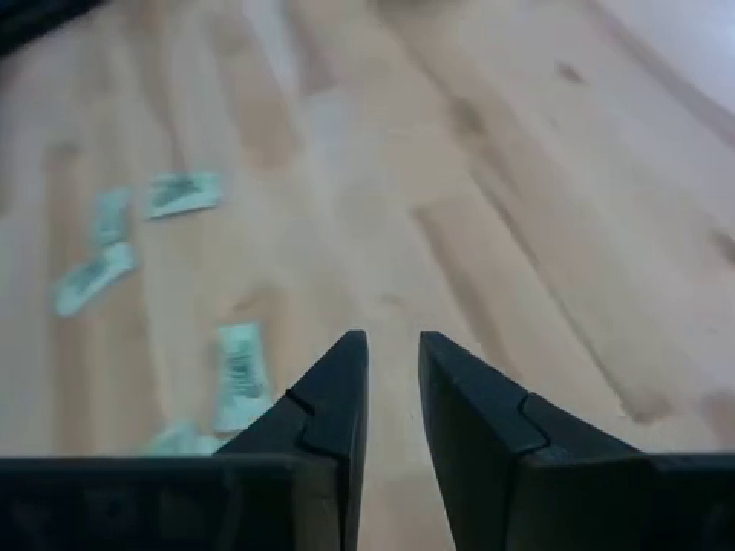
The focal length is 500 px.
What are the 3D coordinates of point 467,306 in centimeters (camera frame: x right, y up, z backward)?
(5.2, -1.6, -26.2)

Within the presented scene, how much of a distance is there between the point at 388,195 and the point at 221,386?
149mm

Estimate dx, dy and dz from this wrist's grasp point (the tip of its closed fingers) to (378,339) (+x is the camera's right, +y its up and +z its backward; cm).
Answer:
(-0.2, -1.6, -15.7)

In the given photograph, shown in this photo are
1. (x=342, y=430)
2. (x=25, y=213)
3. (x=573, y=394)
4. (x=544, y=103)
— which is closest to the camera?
(x=342, y=430)

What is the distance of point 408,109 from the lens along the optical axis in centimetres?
33.5

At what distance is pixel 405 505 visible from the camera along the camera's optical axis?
0.23 m

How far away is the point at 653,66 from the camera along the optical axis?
0.30m

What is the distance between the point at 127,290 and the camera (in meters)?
0.33

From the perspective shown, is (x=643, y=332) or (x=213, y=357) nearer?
(x=643, y=332)

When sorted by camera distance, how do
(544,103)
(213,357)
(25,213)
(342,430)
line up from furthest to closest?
(25,213)
(544,103)
(213,357)
(342,430)

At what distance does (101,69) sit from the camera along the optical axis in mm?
459

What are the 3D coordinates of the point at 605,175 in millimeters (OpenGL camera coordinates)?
(131, 55, -275)

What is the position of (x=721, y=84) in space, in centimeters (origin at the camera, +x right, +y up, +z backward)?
(19.9, 10.7, -28.1)

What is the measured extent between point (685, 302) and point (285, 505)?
0.25 m

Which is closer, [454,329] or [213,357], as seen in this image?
[454,329]

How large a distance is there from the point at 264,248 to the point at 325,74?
0.15m

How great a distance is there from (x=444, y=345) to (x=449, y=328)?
16.3cm

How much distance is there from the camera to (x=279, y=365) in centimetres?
27.5

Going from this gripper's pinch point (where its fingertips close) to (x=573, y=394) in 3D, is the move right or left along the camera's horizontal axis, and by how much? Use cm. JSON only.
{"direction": "right", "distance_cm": 8.7}

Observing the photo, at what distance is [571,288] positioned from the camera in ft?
0.83

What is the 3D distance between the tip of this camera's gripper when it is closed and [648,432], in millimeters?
162

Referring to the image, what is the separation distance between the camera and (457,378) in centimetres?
8.3

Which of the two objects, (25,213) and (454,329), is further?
(25,213)

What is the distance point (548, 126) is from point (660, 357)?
147 mm

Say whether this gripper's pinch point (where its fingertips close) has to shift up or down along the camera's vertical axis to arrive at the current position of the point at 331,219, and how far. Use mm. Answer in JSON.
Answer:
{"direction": "up", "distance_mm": 53}

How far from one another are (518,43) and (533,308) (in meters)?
0.19

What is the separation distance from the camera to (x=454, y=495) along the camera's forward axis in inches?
3.32
